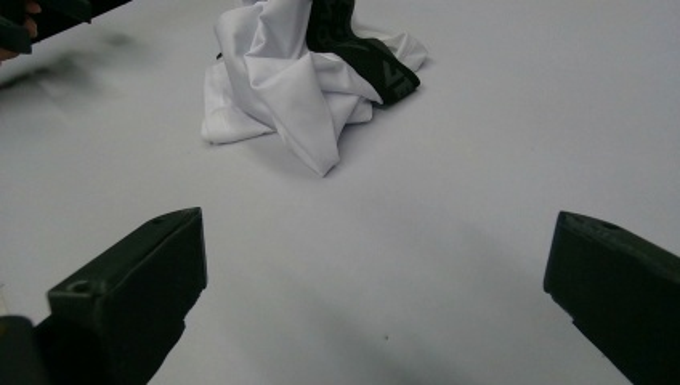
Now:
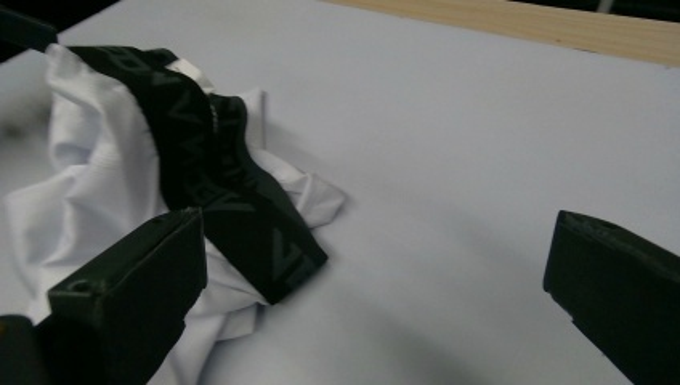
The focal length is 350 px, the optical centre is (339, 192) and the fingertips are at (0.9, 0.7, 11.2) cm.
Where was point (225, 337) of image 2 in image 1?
[352, 120]
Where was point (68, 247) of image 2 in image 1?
[259, 46]
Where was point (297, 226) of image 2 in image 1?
[397, 63]
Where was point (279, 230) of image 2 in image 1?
[386, 61]
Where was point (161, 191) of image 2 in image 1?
[306, 34]
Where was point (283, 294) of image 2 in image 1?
[391, 101]
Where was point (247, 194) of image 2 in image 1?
[362, 42]
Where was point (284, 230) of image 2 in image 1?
[390, 62]
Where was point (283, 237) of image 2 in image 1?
[390, 65]
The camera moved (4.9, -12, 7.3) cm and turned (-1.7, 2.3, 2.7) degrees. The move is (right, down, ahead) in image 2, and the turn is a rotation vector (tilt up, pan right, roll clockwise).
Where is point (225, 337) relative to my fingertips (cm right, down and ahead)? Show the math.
Match in image 1: (352, 120)
Lens distortion: small
Without the rotation = (352, 120) rotated by (1.7, -2.3, -2.7) degrees = (334, 109)
Parallax in y = 109 - 337 = -228 px
Pixels from centre = 109 - 192 = -83 px
Depth = (focal length × move down - pixels from centre × move ahead) / parallax = (350 × (-12) - (-83) × 7.3) / (-228) = (-4200 - (-605.9)) / (-228) = -3594.1 / (-228) = 15.8 cm
Right of the camera = (x - centre x) × depth / focal length = (225 - 339) × 15.8 / 350 = -5.1 cm
Down from the camera = (y - centre y) × depth / focal length = (337 - 192) × 15.8 / 350 = 6.5 cm
From the fingertips = (right, down, depth) - fingertips = (-5.1, 6.5, 15.8) - (0.9, 0.7, 11.2) = (-6.0, 5.8, 4.6) cm
Between the fingers? no
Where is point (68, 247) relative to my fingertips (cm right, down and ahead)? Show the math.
Match in image 1: (259, 46)
Lens distortion: small
Without the rotation = (259, 46) rotated by (1.7, -2.3, -2.7) degrees = (236, 36)
Parallax in y = 36 - 247 = -211 px
Pixels from centre = 36 - 192 = -156 px
Depth = (focal length × move down - pixels from centre × move ahead) / parallax = (350 × (-12) - (-156) × 7.3) / (-211) = (-4200 - (-1138.8)) / (-211) = -3061.2 / (-211) = 14.5 cm
Right of the camera ≈ -11.4 cm
Down from the camera ≈ 2.3 cm
From the fingertips = (right, down, depth) - fingertips = (-11.4, 2.3, 14.5) - (0.9, 0.7, 11.2) = (-12.3, 1.6, 3.3) cm
Between the fingers? no
